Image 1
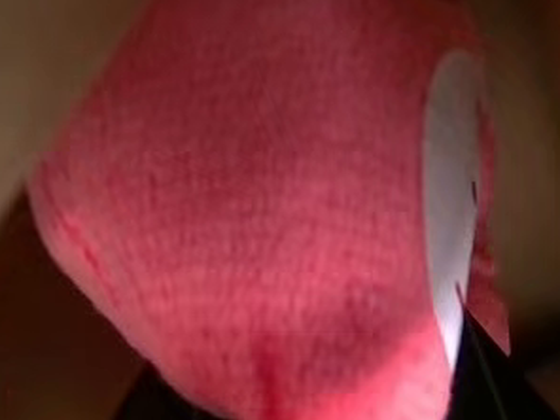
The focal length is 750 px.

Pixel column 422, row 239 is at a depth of 6.5 cm.
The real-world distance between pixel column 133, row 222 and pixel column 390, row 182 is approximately 2.3 cm.
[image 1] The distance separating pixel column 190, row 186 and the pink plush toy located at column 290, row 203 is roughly 0.8 cm.
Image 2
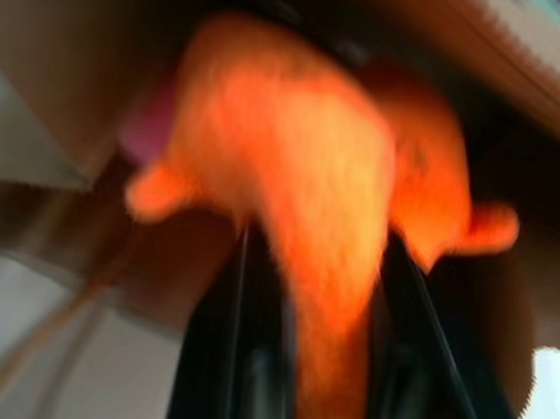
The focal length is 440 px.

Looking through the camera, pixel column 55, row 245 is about 12.9 cm away.
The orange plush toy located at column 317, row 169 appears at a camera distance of 6.8 cm.
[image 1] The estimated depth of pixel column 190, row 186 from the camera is 6.2 cm.
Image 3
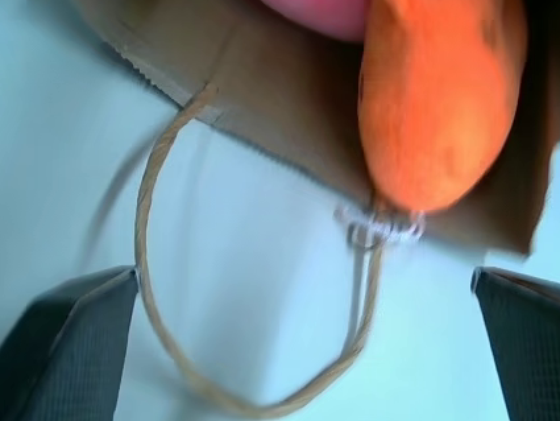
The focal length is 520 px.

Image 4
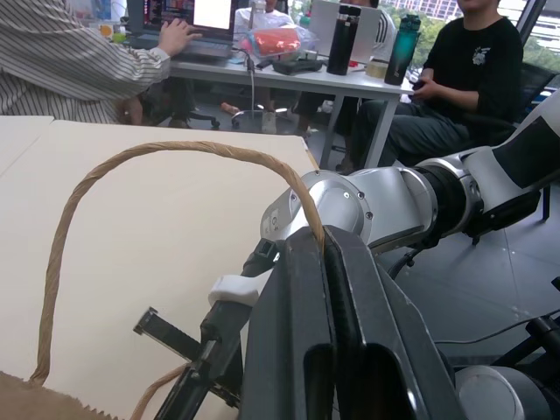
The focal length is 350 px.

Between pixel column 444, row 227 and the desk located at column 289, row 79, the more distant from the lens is the desk located at column 289, row 79.
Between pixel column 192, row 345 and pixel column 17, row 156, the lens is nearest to pixel column 192, row 345.
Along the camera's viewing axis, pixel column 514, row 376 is 34.1 cm out.
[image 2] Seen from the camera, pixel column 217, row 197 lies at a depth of 9.4 cm.
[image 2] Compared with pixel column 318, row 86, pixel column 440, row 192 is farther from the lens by 3.4 cm.
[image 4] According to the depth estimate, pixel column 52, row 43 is 74.4 cm from the camera.
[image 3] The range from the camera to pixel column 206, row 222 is 17.2 cm.
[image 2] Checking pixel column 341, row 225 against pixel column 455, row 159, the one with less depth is pixel column 341, row 225.
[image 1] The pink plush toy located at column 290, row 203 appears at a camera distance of 6.1 cm.
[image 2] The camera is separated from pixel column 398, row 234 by 7.2 cm.
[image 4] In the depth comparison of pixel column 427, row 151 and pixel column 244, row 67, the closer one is pixel column 244, row 67.
